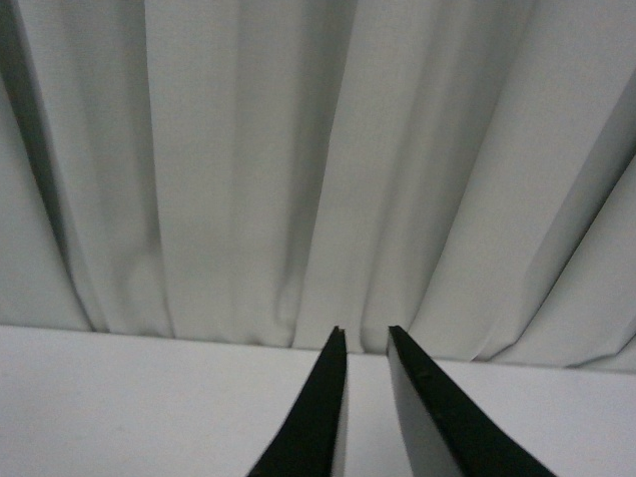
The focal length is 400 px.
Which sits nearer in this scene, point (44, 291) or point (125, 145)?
point (125, 145)

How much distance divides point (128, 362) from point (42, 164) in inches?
9.08

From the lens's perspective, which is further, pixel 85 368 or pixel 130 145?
pixel 85 368

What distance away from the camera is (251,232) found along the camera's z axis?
0.374 meters

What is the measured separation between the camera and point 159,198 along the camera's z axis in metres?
0.345

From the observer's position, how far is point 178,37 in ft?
0.873

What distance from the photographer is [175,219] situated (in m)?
0.358

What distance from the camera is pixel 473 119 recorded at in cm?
32.4

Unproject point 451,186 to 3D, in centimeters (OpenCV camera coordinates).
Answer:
(12.0, -4.7, 36.0)

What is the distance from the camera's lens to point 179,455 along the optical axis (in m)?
0.373

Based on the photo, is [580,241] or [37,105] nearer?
[37,105]

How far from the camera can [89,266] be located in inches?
15.65

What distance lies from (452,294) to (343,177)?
181 millimetres

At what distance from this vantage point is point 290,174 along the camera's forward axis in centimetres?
34.6

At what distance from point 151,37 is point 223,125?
2.89 inches

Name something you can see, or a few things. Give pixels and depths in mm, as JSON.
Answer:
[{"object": "curtain", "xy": [297, 149], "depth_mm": 333}]

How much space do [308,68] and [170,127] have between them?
4.48 inches

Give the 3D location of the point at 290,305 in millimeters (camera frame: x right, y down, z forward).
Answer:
(-30, 74, 445)
